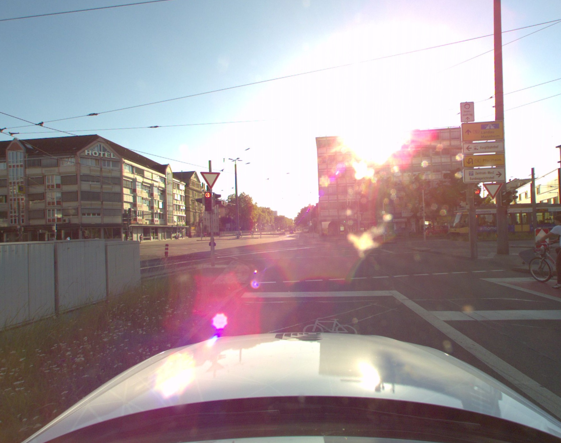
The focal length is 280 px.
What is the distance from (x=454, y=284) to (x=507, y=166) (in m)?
10.7

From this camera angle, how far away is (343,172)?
5443 centimetres

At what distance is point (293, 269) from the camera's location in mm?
10454

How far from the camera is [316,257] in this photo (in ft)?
48.6

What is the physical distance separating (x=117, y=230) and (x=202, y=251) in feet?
137

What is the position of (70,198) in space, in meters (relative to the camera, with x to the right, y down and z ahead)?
(-37.21, -4.05, 51.92)

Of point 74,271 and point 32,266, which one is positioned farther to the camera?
point 74,271

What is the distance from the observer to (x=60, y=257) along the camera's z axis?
4.41 meters

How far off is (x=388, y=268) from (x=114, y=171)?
58.2 metres

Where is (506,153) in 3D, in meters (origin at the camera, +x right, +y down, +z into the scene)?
(11.72, -3.49, 13.87)

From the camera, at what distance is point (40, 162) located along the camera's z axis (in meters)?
52.5

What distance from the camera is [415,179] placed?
47186mm

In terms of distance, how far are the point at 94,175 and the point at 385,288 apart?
5957 cm

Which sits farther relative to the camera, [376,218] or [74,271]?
[376,218]

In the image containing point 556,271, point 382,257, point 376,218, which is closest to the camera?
point 556,271

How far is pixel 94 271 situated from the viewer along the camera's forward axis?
4.93 meters

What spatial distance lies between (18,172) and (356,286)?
67989mm

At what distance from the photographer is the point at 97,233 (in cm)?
5982

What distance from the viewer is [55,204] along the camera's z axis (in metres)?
52.2

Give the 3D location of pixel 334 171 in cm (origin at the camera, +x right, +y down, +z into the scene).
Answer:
(1100, -969, 5474)

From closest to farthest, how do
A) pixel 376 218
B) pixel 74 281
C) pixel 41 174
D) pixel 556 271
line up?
pixel 74 281, pixel 556 271, pixel 376 218, pixel 41 174

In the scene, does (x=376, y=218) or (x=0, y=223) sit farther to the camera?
(x=0, y=223)

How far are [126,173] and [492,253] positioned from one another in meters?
61.0
